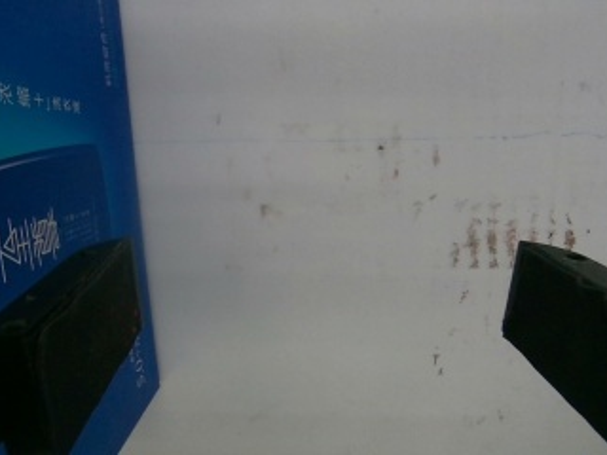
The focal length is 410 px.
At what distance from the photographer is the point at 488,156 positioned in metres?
0.24

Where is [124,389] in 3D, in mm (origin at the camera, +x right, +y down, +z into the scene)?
(-96, 87, 215)

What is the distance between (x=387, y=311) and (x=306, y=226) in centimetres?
7.4

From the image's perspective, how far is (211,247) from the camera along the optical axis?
25.0 cm

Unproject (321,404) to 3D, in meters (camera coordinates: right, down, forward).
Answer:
(0.011, 0.117, 0.273)

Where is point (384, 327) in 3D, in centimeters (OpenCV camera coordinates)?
(5.0, 6.2, 26.2)

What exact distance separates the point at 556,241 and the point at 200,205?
8.39 inches

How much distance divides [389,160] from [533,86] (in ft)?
0.28

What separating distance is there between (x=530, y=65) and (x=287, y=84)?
0.13 meters

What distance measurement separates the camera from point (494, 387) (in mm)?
271

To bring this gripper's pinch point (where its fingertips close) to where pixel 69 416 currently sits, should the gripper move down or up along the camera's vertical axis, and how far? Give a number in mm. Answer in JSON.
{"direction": "down", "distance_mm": 23}

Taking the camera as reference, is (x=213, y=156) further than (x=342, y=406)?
No

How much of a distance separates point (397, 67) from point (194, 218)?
14.5 centimetres

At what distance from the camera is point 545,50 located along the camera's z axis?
230mm

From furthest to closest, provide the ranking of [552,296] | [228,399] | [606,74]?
1. [228,399]
2. [606,74]
3. [552,296]

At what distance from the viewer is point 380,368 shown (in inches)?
10.53

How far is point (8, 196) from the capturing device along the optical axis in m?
0.13

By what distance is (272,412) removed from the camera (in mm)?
274

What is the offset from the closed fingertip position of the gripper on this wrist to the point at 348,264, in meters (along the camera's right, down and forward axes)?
(0.024, 0.015, 0.139)

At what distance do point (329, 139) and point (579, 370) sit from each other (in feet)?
0.60

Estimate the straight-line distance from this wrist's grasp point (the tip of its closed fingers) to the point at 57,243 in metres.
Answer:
0.11

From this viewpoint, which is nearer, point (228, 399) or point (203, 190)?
point (203, 190)

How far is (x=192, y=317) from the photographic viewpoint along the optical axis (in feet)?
0.85

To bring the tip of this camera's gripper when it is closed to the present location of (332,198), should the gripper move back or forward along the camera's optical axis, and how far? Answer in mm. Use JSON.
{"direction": "forward", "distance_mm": 131}

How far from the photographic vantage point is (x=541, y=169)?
0.796 feet

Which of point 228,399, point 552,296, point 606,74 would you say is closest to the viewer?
point 552,296

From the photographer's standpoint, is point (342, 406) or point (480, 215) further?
point (342, 406)
